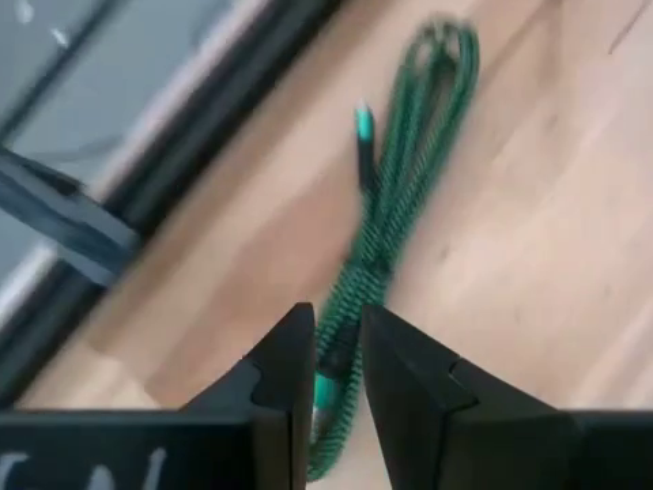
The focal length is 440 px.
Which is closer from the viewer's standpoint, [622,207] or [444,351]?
[444,351]

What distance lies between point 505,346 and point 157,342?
0.132 m

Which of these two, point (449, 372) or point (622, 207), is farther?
point (622, 207)

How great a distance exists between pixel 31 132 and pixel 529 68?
928 millimetres

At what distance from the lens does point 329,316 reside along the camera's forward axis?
15.9cm

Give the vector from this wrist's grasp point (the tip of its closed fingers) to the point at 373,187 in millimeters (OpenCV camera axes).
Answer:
(14, -41, 54)

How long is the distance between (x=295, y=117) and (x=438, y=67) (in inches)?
2.33

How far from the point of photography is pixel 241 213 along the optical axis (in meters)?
0.178

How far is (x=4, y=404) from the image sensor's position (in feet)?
0.560

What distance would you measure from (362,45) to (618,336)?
0.469ft

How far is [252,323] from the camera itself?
6.69 inches

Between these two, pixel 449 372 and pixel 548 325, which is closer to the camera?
pixel 449 372

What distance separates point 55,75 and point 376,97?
2.957ft

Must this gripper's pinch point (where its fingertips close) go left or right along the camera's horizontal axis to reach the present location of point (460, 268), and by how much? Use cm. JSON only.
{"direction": "right", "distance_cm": 4.5}

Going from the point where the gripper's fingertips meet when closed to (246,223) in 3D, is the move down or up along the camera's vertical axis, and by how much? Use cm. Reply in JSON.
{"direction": "up", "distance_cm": 2.9}

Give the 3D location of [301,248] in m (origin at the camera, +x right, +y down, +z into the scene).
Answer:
(-0.010, 0.001, 0.172)

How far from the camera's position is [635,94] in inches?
6.47

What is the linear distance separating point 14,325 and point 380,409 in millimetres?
154

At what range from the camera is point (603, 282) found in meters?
0.156

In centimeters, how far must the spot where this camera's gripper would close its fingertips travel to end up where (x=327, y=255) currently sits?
6.3

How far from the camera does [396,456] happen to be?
80 mm

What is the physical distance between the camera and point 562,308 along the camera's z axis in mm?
156

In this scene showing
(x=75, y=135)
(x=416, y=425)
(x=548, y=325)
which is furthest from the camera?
(x=75, y=135)

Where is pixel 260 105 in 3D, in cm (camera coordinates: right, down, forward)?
(-2.8, -5.9, 18.4)

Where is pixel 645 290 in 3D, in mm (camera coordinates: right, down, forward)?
(107, 15, 154)

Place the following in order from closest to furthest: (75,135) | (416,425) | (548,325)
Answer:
(416,425)
(548,325)
(75,135)

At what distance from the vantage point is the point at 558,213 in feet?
0.529
